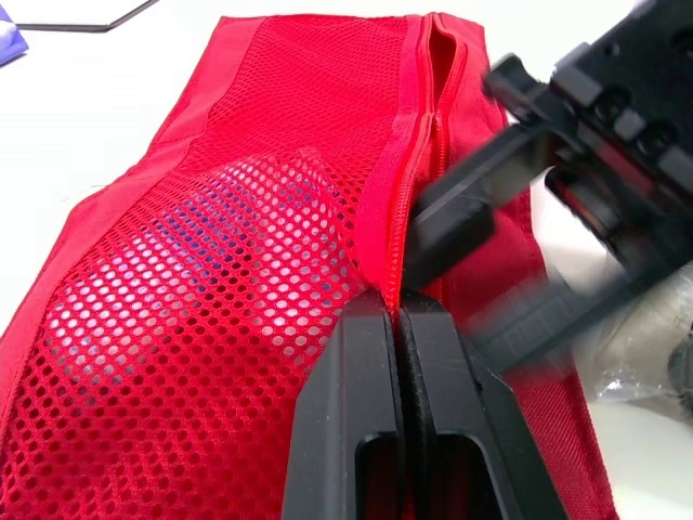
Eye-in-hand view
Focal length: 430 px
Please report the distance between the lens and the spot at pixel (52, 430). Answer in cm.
About 10.0 cm
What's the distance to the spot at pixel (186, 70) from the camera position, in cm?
About 26.5 cm
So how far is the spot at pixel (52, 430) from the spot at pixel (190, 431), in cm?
About 3.5 cm
